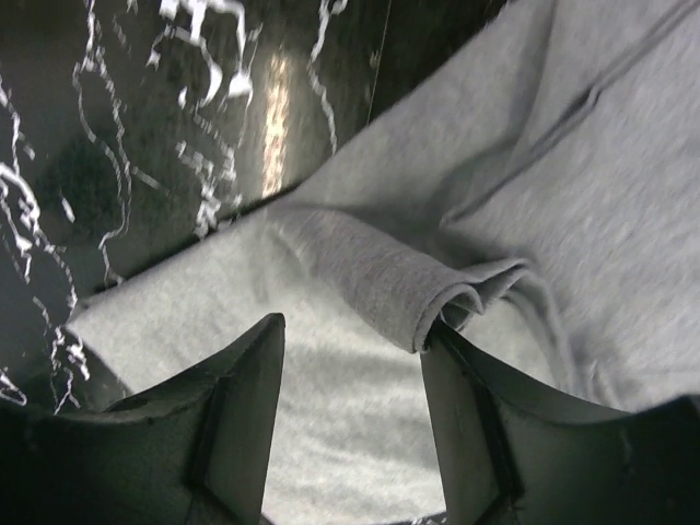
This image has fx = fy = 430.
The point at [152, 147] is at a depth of 174 mm.
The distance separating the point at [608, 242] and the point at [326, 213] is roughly 100 mm.
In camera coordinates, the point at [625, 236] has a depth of 148 mm.
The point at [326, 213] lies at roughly 158 mm from the camera.
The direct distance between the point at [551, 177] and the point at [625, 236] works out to 39 mm.
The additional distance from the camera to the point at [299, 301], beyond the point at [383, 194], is 28 mm.
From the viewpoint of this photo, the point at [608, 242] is 149 mm away.
